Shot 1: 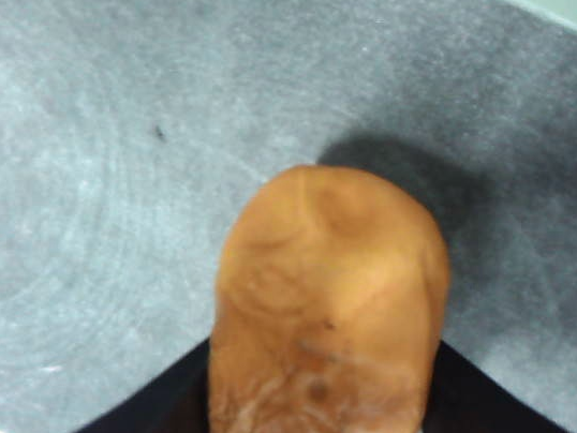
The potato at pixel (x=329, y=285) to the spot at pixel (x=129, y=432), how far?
The actual distance between the potato at pixel (x=329, y=285) and the spot at pixel (x=129, y=432) is close to 1.6 inches.

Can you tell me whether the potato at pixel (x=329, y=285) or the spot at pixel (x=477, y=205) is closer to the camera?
Between the potato at pixel (x=329, y=285) and the spot at pixel (x=477, y=205), the one that comes first in depth is the potato at pixel (x=329, y=285).

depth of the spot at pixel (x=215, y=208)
In this image, the depth of the spot at pixel (x=215, y=208) is roughly 5.6 inches.

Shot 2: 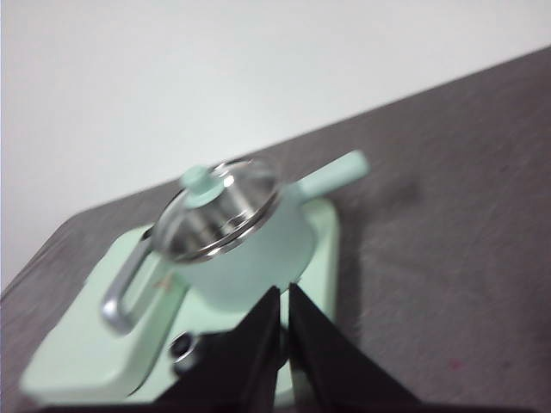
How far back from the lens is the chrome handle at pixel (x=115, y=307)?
Relative to the camera, the chrome handle at pixel (x=115, y=307) sits at a depth of 15.6 inches.

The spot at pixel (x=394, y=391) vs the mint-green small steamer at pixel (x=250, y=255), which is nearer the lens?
Comparing how far the spot at pixel (x=394, y=391) and the mint-green small steamer at pixel (x=250, y=255) are from the camera, the nearer is the spot at pixel (x=394, y=391).

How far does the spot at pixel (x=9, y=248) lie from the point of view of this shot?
The spot at pixel (x=9, y=248) has a depth from the camera of 48.2 inches.

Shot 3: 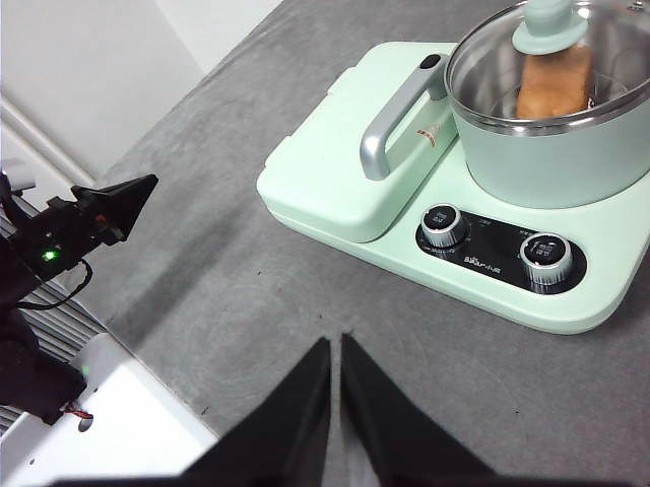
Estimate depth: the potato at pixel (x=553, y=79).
The potato at pixel (x=553, y=79) sits 13.2 inches from the camera.

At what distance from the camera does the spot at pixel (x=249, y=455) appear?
The distance between the lens and the spot at pixel (x=249, y=455) is 2.8 inches.

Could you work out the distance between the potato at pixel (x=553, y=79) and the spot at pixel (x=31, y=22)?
The actual distance between the potato at pixel (x=553, y=79) and the spot at pixel (x=31, y=22) is close to 53.9 inches.

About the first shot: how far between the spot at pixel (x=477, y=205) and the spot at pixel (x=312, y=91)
The distance of the spot at pixel (x=477, y=205) from the spot at pixel (x=312, y=91) is about 2.0 inches.

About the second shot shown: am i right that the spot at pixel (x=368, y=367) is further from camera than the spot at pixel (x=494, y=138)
no

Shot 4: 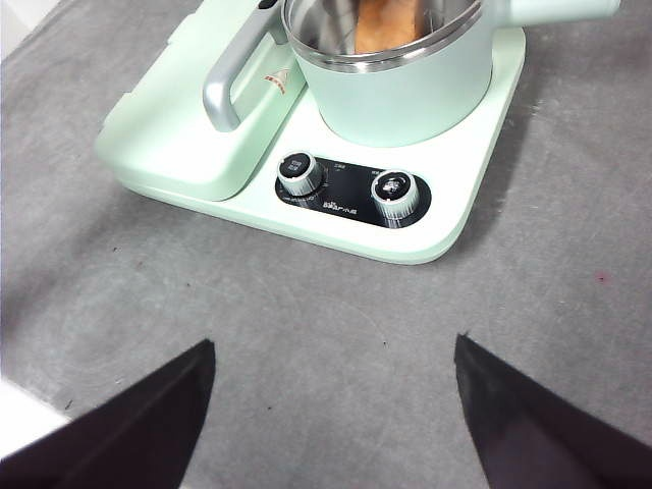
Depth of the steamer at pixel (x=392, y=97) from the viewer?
The camera depth at the steamer at pixel (x=392, y=97) is 13.0 inches.

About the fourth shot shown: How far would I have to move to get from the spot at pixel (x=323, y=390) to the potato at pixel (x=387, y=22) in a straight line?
The 3D distance between the spot at pixel (x=323, y=390) and the potato at pixel (x=387, y=22) comes to 10.9 inches.

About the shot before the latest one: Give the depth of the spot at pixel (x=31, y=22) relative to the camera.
Relative to the camera, the spot at pixel (x=31, y=22) sits at a depth of 47.3 inches.

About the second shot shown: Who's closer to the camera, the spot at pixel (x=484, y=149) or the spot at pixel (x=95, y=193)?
Of the spot at pixel (x=95, y=193) and the spot at pixel (x=484, y=149), the one nearer the lens is the spot at pixel (x=484, y=149).

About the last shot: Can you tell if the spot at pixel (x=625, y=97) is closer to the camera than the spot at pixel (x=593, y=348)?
no

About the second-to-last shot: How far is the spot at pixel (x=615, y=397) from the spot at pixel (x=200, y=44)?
The direct distance between the spot at pixel (x=615, y=397) and the spot at pixel (x=200, y=44) works out to 59.0 inches.

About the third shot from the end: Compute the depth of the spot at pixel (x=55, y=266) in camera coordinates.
From the lens, the spot at pixel (x=55, y=266) is about 33.5 inches away.

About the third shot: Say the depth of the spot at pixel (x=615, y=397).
The distance between the lens and the spot at pixel (x=615, y=397) is 12.6 inches.

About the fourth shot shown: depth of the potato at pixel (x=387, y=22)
The range from the camera to the potato at pixel (x=387, y=22) is 13.1 inches.

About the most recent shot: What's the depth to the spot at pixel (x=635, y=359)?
The camera sees the spot at pixel (x=635, y=359) at a depth of 12.0 inches.

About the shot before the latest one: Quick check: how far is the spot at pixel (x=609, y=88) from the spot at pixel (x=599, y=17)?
Going straight from the spot at pixel (x=609, y=88) to the spot at pixel (x=599, y=17) covers 2.1 inches.

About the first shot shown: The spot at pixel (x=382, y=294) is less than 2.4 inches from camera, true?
no

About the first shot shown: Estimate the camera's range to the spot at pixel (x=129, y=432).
The distance between the lens and the spot at pixel (x=129, y=432) is 3.1 inches.

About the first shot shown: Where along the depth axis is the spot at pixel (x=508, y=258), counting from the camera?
Relative to the camera, the spot at pixel (x=508, y=258) sits at a depth of 4.6 inches.

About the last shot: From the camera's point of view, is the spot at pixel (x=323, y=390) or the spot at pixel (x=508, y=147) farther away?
Between the spot at pixel (x=508, y=147) and the spot at pixel (x=323, y=390), the greater distance from the camera belongs to the spot at pixel (x=508, y=147).

